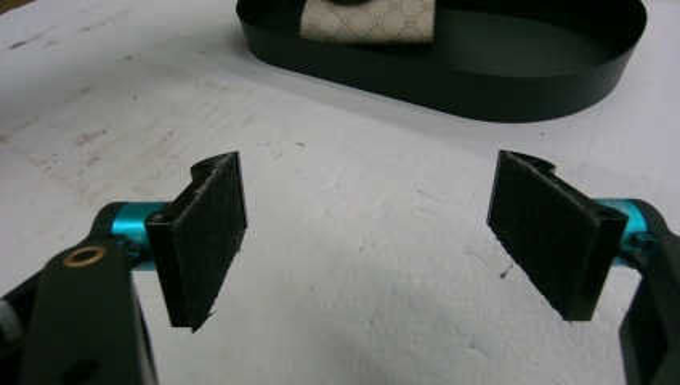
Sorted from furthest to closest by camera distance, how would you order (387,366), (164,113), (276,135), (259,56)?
(259,56), (164,113), (276,135), (387,366)

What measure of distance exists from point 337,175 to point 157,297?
0.10 meters

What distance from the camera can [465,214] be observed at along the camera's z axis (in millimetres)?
160

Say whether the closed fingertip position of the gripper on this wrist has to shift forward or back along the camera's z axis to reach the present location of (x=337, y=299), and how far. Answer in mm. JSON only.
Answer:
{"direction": "forward", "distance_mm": 29}

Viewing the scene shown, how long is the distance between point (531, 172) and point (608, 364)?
0.08 m

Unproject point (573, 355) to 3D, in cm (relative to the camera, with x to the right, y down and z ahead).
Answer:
(7.9, 5.5, 11.7)

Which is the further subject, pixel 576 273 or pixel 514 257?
pixel 514 257

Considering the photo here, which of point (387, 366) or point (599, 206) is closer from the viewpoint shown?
point (599, 206)

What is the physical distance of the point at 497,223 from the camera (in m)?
0.10

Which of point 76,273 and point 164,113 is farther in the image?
point 164,113

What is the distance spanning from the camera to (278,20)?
1.068ft

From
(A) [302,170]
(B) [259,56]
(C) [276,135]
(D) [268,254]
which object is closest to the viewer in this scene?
(D) [268,254]

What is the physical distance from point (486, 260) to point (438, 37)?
19.5 cm

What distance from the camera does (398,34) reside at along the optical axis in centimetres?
25.4

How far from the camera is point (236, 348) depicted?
13.3cm

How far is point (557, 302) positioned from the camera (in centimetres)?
8.0

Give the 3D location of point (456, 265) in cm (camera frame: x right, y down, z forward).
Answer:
(4.8, 3.0, 14.4)

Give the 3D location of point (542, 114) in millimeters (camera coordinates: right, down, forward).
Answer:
(112, -43, 192)

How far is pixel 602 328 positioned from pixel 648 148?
0.11 m

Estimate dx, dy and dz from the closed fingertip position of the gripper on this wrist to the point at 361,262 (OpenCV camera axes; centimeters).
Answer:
(0.1, 2.4, 3.8)

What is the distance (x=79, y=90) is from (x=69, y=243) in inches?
6.91

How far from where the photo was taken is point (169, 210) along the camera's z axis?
74 millimetres

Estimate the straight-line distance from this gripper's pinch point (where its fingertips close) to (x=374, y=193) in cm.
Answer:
6.4

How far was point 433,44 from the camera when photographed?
26.3cm

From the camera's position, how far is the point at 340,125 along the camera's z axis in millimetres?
214

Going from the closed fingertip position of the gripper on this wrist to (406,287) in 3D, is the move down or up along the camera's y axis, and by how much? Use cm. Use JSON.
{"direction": "down", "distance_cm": 3.2}
